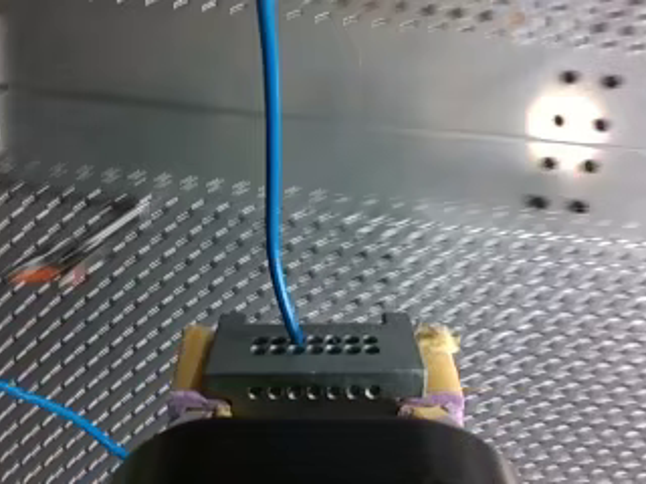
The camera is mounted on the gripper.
Prompt: How far is the spot at pixel column 388, row 170 from where the picture was taken?
[A] 46 cm
[B] 25 cm
Response: A

Prompt: is the spot at pixel column 630, row 269 closer than 94 cm to the camera
[A] Yes
[B] No
Response: A

Prompt: Give me the depth of the spot at pixel column 37, row 249.
[A] 6 cm
[B] 48 cm
[C] 23 cm
[D] 11 cm
Response: B

Prompt: Taking depth into account, what's the distance between the spot at pixel column 388, row 170 and the spot at pixel column 630, row 269?
[A] 21 cm
[B] 37 cm
[C] 11 cm
Response: A

Prompt: How far off is the spot at pixel column 37, row 249 from the spot at pixel column 400, row 265?
[A] 3 cm
[B] 14 cm
[C] 29 cm
[D] 6 cm
Response: C

Prompt: What is the distance between the camera and the spot at pixel column 400, row 265?
[A] 48 cm
[B] 80 cm
Response: A

Prompt: how far away is the spot at pixel column 5, row 295 from the spot at pixel column 596, row 113
[A] 24 cm
[B] 48 cm
[C] 94 cm
[D] 12 cm
Response: B

